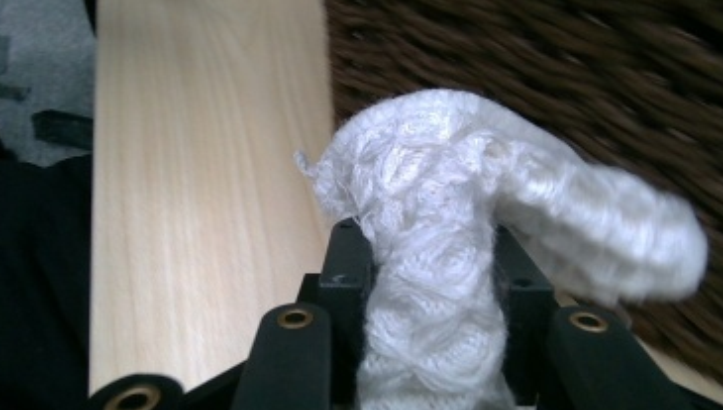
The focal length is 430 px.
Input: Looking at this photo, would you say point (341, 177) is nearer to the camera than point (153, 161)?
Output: Yes
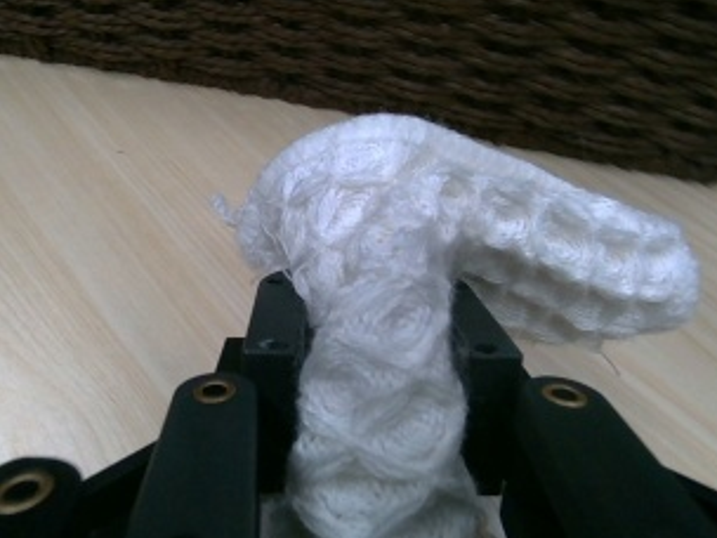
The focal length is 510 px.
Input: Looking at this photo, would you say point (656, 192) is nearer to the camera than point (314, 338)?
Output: No
